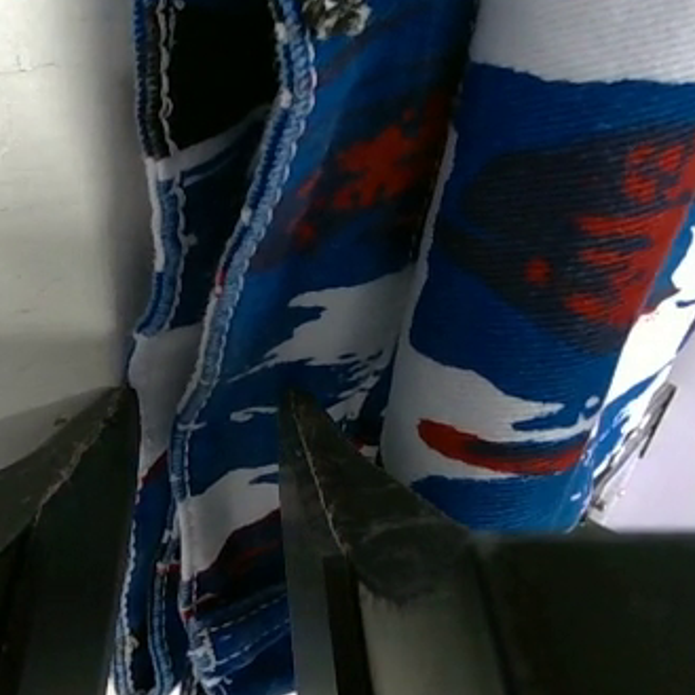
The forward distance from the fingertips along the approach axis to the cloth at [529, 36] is 6 mm.
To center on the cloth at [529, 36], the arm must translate right.
